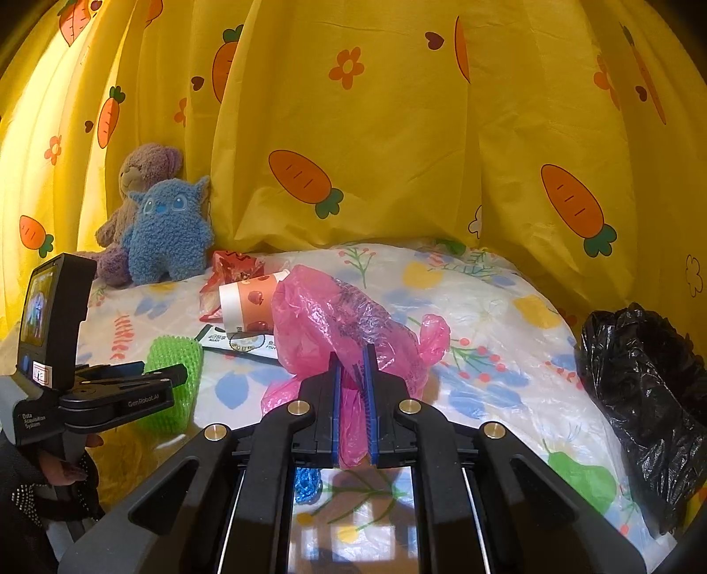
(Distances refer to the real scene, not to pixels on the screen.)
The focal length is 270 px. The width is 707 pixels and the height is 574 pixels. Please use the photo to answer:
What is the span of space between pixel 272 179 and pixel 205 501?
0.505 m

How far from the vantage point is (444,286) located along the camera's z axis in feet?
1.242

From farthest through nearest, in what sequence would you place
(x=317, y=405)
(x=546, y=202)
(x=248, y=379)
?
(x=546, y=202) → (x=248, y=379) → (x=317, y=405)

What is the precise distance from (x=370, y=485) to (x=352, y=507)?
0.068 ft

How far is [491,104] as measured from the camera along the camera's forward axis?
33.3 centimetres

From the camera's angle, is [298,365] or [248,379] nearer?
[298,365]

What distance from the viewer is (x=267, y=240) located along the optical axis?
46.8cm

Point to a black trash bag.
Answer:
(645,398)

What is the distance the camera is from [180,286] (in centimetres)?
38.3

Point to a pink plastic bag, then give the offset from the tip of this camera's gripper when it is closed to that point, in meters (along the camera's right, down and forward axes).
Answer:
(345, 318), offset (-0.004, -0.021, 0.015)

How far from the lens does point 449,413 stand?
207mm

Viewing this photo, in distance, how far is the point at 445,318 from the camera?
1.064ft

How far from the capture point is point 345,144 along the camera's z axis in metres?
0.421

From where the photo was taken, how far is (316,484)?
148 millimetres

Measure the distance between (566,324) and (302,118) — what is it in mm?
547

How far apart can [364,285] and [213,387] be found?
253 millimetres

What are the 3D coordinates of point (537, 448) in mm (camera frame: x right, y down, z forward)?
(155, 132, 158)

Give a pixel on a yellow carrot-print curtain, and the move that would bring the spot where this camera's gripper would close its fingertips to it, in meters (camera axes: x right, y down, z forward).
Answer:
(398, 133), offset (0.070, -0.273, 0.232)

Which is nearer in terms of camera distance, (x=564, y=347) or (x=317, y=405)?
(x=317, y=405)

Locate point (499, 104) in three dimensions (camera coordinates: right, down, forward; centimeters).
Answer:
(24.6, -30.6, 32.6)
